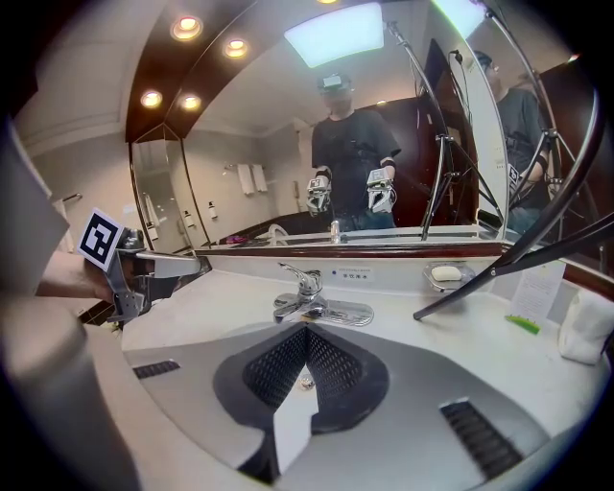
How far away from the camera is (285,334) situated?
0.302 feet

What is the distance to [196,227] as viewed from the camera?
3.795 feet

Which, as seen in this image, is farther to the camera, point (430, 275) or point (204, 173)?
point (204, 173)

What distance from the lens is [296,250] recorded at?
0.42m

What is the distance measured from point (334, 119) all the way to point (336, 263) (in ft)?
2.81

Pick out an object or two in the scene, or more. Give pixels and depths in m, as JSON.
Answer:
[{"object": "faucet", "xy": [306, 292], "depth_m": 0.299}]

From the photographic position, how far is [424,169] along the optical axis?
3.008 feet

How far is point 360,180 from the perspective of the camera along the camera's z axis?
747 mm

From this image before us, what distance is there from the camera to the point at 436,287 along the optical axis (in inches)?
8.22

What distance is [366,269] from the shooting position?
34.2 cm

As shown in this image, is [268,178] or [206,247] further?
[268,178]

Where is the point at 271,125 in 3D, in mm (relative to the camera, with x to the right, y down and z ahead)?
(-483, -1630, 1548)

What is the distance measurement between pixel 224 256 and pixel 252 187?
1.28 m

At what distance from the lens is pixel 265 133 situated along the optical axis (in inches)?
64.84

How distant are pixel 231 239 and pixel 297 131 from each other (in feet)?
5.00

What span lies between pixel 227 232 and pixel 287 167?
111.5cm

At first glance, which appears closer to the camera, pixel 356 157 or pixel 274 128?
pixel 356 157

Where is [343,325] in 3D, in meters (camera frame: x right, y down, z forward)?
(0.075, 0.163, 0.282)
